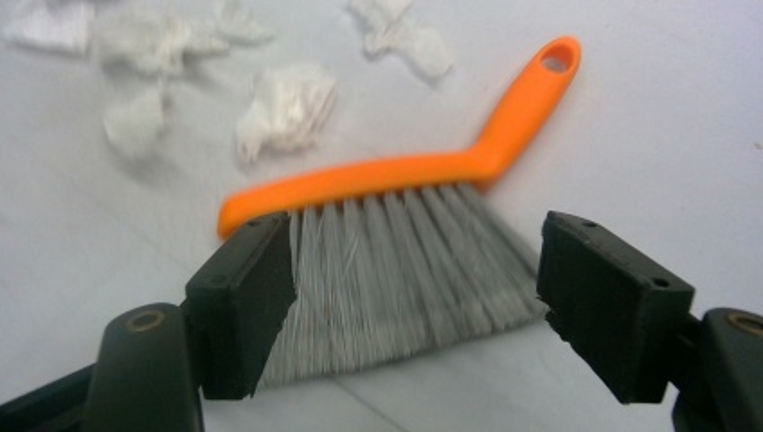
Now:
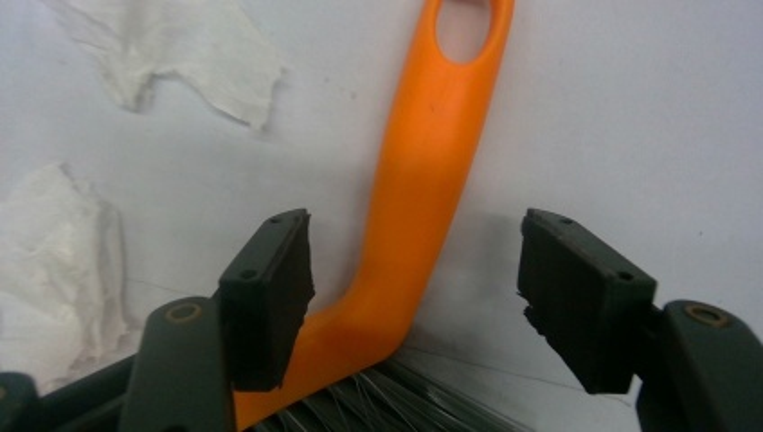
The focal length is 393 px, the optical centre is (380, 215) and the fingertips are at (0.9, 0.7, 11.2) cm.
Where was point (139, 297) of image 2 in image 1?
[328, 131]
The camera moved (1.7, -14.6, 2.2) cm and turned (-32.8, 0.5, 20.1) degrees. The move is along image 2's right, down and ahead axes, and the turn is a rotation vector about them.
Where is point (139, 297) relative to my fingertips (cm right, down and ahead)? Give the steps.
In image 1: (328, 131)
Lens distortion: small
Without the rotation = (328, 131) rotated by (32.8, -0.5, -20.1) degrees = (222, -132)
Parallax in y = -132 - 297 = -429 px
Pixels from centre = -132 - 215 = -347 px
Depth = (focal length * move down - pixels from centre * move ahead) / parallax = (393 * (-14.6) - (-347) * 2.2) / (-429) = (-5737.8 - (-763.4)) / (-429) = -4974.4 / (-429) = 11.6 cm
Right of the camera = (x - centre x) * depth / focal length = (139 - 380) * 11.6 / 393 = -7.1 cm
Down from the camera = (y - centre y) * depth / focal length = (297 - 215) * 11.6 / 393 = 2.4 cm
From the fingertips = (right, down, depth) - fingertips = (-7.1, 2.4, 11.6) - (0.9, 0.7, 11.2) = (-8.0, 1.7, 0.4) cm
Between the fingers? no
